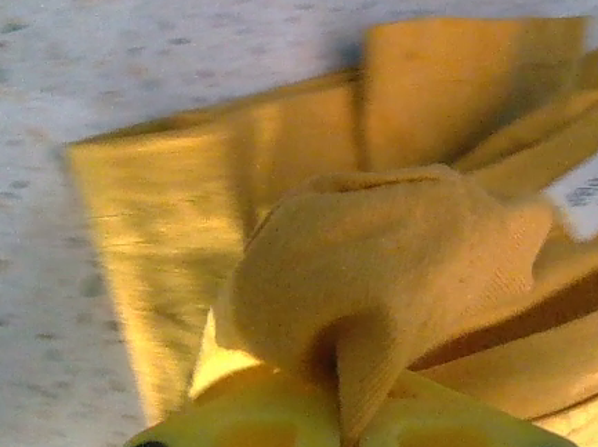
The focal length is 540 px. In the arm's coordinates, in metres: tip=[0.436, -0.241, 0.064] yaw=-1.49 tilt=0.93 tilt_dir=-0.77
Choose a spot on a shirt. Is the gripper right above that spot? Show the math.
Shirt: at (386, 257)
Where the gripper would land: (214, 351)
Error right in the image ≈ -0.003 m
Error up in the image ≈ 0.024 m
Image right, in the arm's axes = (cos(yaw), sin(yaw)) = (cos(-1.49), sin(-1.49)) = (0.081, -0.997)
Image up, in the arm's axes = (-sin(yaw), cos(yaw)) = (0.997, 0.081)
Move = error right × image right + error up × image up = -0.003 × (0.081, -0.997) + 0.024 × (0.997, 0.081) = (0.024, 0.005) m
Target = tip + move = (0.436, -0.241) + (0.024, 0.005) = (0.460, -0.236) m
Length of the move = √(0.024² + 0.005²) = 0.025 m
Lined up (within 0.02 m)? 0.025 ≥ 0.02, so no
